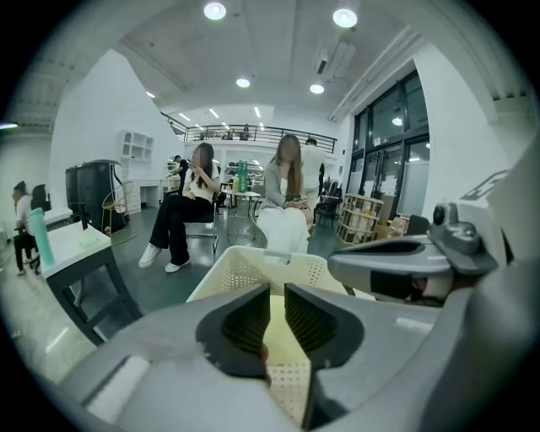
depth of point (186, 195)
[metres] Number only.
=> 1.07
Estimate how far from the lens the basket @ (245, 271) is. [metres] Number only.
=> 0.32
Estimate how far from the lens point (297, 118) is. [metres] Number only.
=> 4.72
Can you tell me which is farther away, point (277, 188) or point (342, 199)?
=> point (342, 199)
Tell me the distance between the camera and point (242, 105). [metres] Number only.
=> 4.38
whether point (222, 226) is farther from the viewer than point (233, 279)
Return a boolean.
=> True
Could you tell me how far apart point (277, 188) and point (342, 199) really are, in metres? Number only.
=> 4.06
